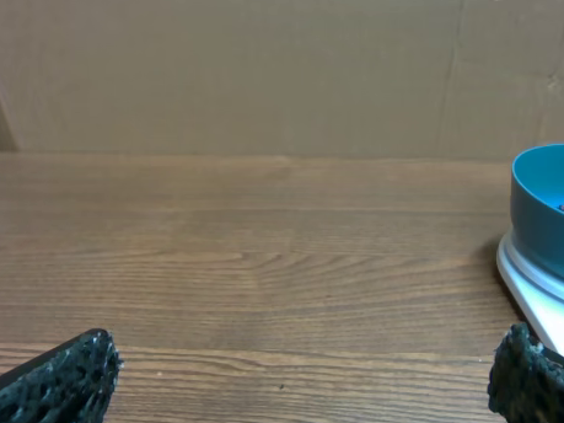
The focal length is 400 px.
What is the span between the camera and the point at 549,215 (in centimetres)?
26.6

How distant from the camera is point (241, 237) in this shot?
16.72 inches

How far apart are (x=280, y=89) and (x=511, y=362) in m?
0.524

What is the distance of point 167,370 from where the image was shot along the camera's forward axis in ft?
0.935

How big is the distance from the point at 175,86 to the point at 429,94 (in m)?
0.361

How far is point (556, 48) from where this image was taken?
50.0cm

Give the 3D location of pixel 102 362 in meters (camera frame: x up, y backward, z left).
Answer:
(-0.034, -0.094, 0.041)

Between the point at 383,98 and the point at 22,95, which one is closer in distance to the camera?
the point at 383,98

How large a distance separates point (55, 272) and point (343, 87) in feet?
1.353

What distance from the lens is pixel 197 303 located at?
0.343 m

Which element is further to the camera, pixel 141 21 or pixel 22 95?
pixel 22 95

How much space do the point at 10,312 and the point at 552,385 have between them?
1.275ft

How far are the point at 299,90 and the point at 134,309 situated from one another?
1.205ft

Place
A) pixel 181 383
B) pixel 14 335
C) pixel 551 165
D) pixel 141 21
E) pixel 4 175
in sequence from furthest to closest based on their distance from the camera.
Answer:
pixel 4 175 → pixel 141 21 → pixel 551 165 → pixel 14 335 → pixel 181 383

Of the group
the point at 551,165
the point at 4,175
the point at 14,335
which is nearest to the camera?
the point at 14,335

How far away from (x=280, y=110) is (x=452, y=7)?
0.262 meters

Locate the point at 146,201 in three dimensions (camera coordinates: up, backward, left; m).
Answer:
(0.013, -0.504, 0.165)

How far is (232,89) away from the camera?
0.573 m

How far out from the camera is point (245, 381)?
27.4 centimetres

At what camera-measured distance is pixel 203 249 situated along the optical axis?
410 mm

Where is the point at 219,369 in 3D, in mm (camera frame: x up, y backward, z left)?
(-111, -284, 43)

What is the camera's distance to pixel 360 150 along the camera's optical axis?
1.966 feet

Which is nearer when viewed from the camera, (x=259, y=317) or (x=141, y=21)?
(x=259, y=317)
